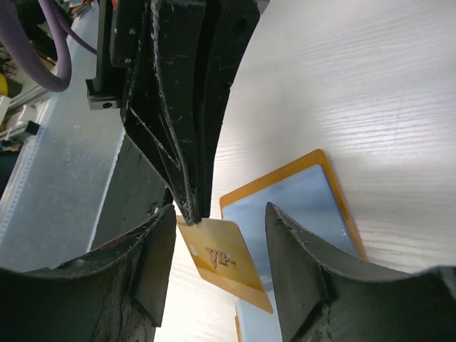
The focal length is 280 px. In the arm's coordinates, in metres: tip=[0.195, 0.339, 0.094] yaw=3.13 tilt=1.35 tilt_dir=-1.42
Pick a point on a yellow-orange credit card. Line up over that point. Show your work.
Yellow-orange credit card: pixel (214, 241)
Where the gripper would land: (285, 237)
Gap right in the picture ≈ -0.016 m
Gap up in the picture ≈ -0.012 m
Picture right, in the arm's axes = (cos(yaw), sin(yaw)) = (cos(3.13), sin(3.13)) = (-1.000, 0.012)
Picture up, in the arm's axes = (-sin(yaw), cos(yaw)) = (-0.012, -1.000)
Move = gap right × picture right + gap up × picture up = -0.016 × (-1.000, 0.012) + (-0.012) × (-0.012, -1.000) = (0.016, 0.012) m
Target = tip + move = (0.195, 0.339) + (0.016, 0.012) = (0.211, 0.351) m
Distance to move = √(0.016² + 0.012²) = 0.02000 m
Already lined up (within 0.02 m)? 0.02000 ≥ 0.02, so no
